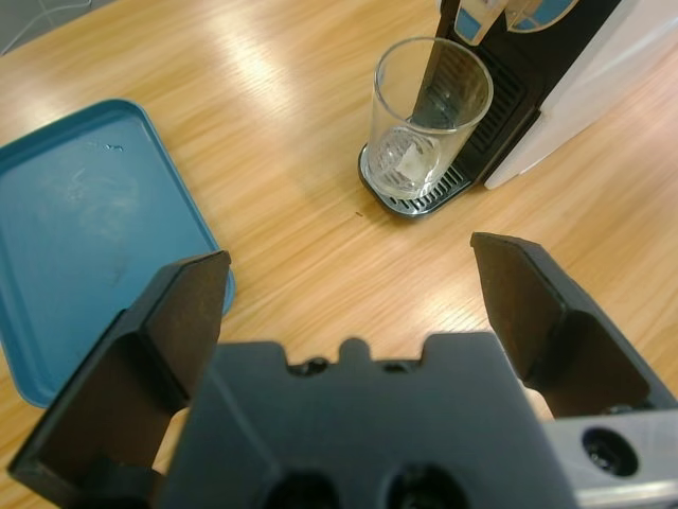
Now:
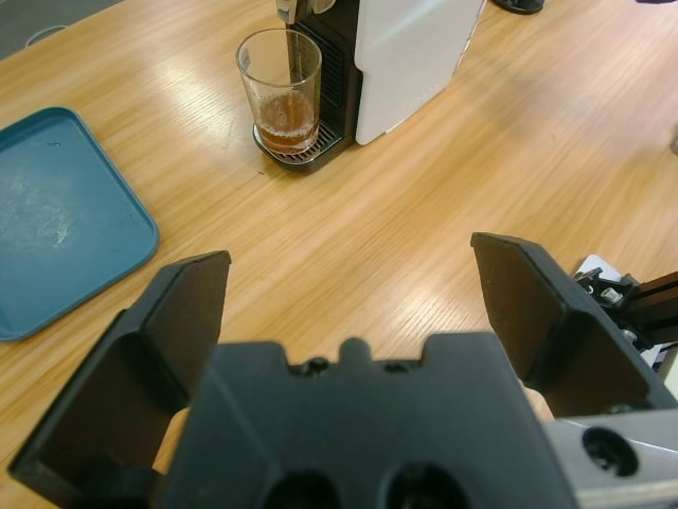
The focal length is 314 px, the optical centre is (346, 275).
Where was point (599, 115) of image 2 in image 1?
out of view
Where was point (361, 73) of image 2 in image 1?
[538, 115]
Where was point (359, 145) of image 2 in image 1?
[486, 189]
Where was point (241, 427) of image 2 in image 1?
on the gripper
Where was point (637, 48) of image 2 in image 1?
out of view
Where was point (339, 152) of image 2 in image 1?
[459, 196]
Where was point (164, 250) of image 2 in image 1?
[239, 305]
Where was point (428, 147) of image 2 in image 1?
[572, 199]
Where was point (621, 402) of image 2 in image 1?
on the gripper
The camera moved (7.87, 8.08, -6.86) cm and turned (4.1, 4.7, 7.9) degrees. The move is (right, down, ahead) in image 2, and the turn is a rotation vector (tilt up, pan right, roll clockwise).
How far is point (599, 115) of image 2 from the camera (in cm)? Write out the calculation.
Match in image 1: out of view, so can't triangulate
Estimated depth ≈ 44.0 cm
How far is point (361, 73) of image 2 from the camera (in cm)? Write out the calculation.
Match in image 1: (538, 115)
Lens distortion: small
Corrected for the turn = (538, 115) rotated by (-4.1, -4.7, -7.9) degrees = (478, 127)
Disparity in x = 478 - 361 = 117 px
Pixels from centre = 478 - 346 = 132 px
Depth = (focal length * move right - pixels from centre * move ahead) / disparity = (314 * 7.87 - 132 * (-6.86)) / 117 = (2471.18 - (-905.52)) / 117 = 3376.7 / 117 = 28.9 cm
